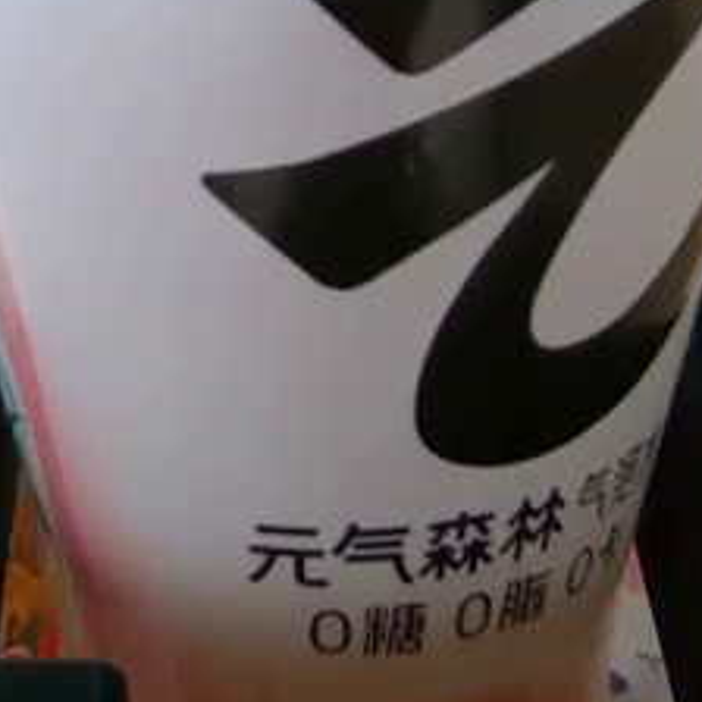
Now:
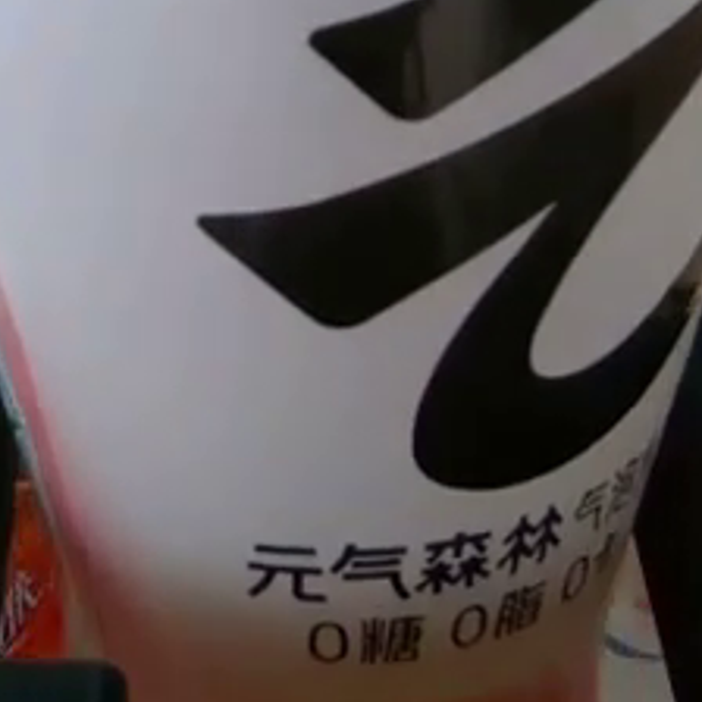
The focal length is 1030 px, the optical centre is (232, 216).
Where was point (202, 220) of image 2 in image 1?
moved
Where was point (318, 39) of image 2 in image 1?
moved
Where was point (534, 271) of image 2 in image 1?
on the gripper
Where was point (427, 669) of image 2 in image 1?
moved
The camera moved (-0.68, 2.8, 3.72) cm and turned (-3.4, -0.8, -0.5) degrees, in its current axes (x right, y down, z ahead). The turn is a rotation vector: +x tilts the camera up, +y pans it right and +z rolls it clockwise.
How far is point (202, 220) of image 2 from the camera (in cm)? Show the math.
Match in image 1: it moved, so can't triangulate
Depth ≈ 6.4 cm
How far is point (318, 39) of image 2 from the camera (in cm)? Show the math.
Match in image 1: it moved, so can't triangulate
Depth ≈ 5.8 cm
